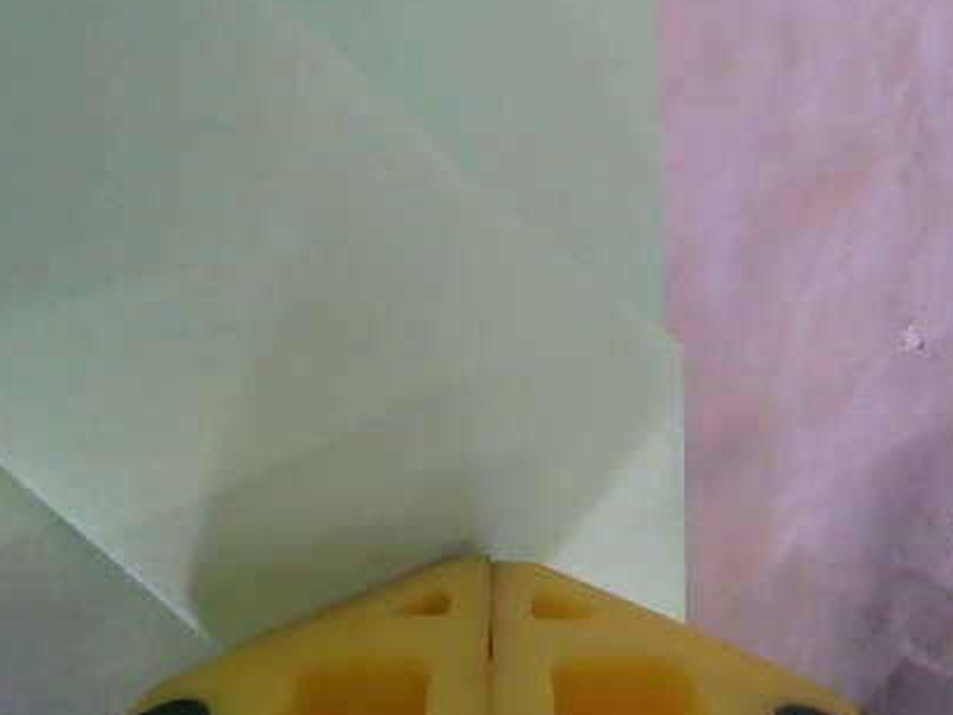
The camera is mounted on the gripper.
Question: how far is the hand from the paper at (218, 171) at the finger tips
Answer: That's about 5.5 centimetres.

